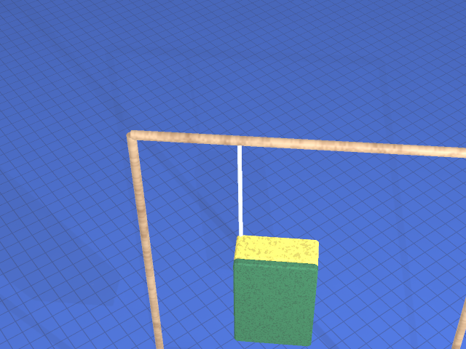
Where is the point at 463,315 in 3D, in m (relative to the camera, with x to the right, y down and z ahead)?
(0.173, 0.106, 0.604)

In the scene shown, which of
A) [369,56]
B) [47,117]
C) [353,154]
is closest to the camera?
[353,154]

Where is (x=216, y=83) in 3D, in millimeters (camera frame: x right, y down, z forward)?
(-24, -131, 1167)

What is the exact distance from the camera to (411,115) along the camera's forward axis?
1106 millimetres

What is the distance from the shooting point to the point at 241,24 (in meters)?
1.283

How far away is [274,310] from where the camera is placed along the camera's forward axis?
58.4 cm

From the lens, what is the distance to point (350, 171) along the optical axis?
1024 millimetres

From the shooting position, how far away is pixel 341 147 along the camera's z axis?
505mm

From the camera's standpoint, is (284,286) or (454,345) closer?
(284,286)

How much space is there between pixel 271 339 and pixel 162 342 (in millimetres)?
109

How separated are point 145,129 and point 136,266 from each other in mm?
246

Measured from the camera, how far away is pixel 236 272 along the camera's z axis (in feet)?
1.834

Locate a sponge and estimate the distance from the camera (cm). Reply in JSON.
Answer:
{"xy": [274, 289], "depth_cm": 56.8}

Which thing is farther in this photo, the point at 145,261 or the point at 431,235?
the point at 431,235

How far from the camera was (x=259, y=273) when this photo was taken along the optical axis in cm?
55.7

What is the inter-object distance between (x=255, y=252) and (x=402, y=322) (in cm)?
34.7

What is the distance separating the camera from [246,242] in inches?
22.36

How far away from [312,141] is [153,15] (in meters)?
0.853
